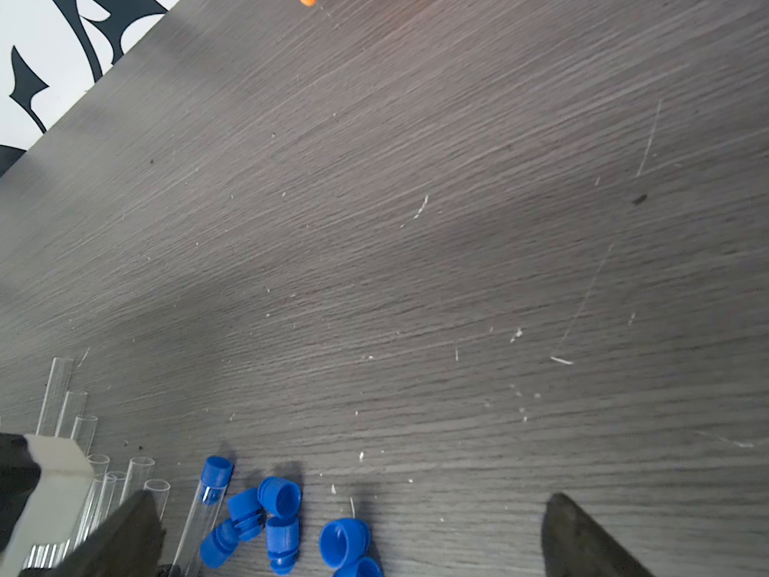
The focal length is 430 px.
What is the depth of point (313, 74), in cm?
29.5
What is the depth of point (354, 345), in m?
0.219
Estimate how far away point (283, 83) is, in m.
0.313
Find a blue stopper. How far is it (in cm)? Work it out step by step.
Location: (344, 536)
Edge pixels: (320, 552), (369, 529)
Apparent size = sqrt((369 - 320)**2 + (552 - 529)**2) = 54 px
True size ~ 2.2 cm
Distance from the camera = focal length * true size / apparent size = 430 * 2.2 / 54 = 17.5 cm
